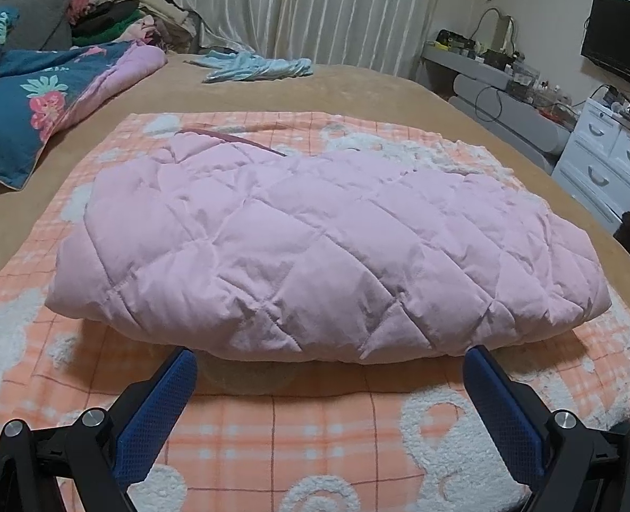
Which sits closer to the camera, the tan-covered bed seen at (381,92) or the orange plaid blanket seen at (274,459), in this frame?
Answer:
Between the tan-covered bed seen at (381,92) and the orange plaid blanket seen at (274,459), the one more in the foreground is the orange plaid blanket.
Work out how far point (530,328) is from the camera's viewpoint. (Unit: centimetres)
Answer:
Point (530,328) sits 25.7 cm from the camera.
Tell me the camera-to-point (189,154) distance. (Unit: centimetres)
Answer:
Point (189,154) sits 35.6 cm from the camera.
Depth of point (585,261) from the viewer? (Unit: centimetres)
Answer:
Point (585,261) has a depth from the camera of 29.0 cm.
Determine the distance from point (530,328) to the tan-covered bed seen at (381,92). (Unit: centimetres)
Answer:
distance from point (530,328) to the tan-covered bed seen at (381,92) is roughly 118.0 cm
